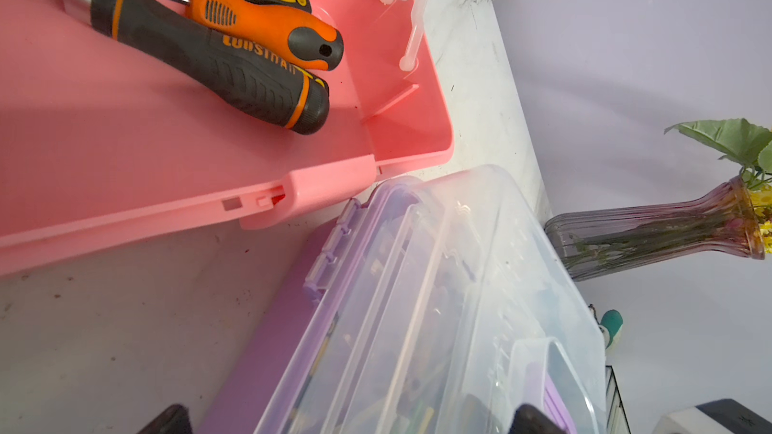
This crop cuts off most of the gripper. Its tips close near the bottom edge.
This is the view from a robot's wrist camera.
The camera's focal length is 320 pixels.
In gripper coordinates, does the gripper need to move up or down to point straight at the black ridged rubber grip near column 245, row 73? Up
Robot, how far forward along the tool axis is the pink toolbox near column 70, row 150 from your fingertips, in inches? ~3.0in
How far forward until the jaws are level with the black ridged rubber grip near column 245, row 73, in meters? ~0.124m
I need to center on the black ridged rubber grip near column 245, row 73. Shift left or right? Left
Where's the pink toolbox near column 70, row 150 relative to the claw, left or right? Left
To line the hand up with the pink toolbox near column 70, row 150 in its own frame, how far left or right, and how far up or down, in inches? 4.8in left, 2.3in up
